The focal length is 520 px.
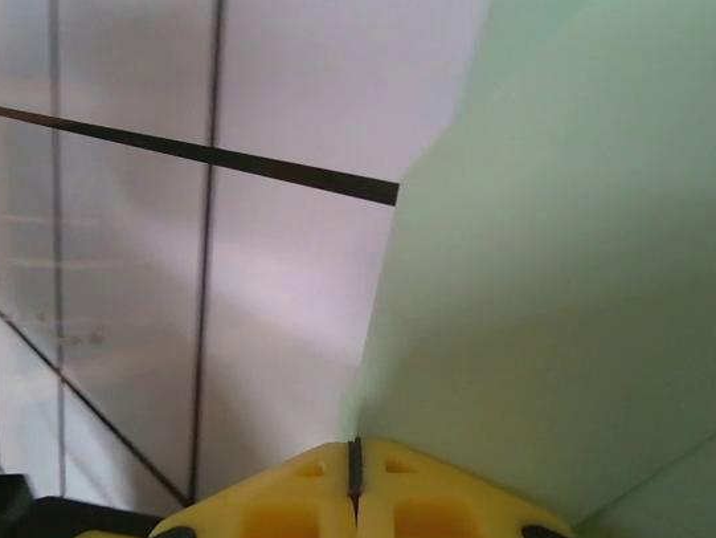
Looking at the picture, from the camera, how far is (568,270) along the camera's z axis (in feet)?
0.235

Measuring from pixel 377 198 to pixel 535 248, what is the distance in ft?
0.098

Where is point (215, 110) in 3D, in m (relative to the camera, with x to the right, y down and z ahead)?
(-0.033, -0.037, 0.122)

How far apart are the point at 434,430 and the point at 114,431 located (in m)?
0.139

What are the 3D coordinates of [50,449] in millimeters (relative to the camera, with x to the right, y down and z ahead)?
(-139, 82, 230)

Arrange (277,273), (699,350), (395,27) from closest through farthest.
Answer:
(699,350) < (395,27) < (277,273)

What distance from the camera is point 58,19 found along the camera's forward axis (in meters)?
0.175

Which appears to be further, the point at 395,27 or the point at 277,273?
the point at 277,273

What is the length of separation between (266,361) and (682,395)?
8.1cm

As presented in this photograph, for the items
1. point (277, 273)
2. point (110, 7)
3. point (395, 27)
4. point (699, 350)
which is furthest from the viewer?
point (110, 7)

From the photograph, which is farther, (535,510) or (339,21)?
(339,21)

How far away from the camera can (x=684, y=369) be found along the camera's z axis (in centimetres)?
6.4

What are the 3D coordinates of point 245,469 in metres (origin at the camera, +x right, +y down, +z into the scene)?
(-0.028, 0.050, 0.128)

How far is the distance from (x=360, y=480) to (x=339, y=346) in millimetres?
32

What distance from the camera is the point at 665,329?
65mm

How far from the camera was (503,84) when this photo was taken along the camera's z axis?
0.076 metres

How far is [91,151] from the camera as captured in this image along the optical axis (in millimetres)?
168

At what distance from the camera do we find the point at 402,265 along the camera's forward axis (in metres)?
0.090

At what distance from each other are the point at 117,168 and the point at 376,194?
10.1cm

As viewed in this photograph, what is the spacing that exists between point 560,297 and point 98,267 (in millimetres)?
154

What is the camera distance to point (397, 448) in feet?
0.278

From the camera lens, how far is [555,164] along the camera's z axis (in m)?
0.072

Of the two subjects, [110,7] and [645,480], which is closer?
[645,480]
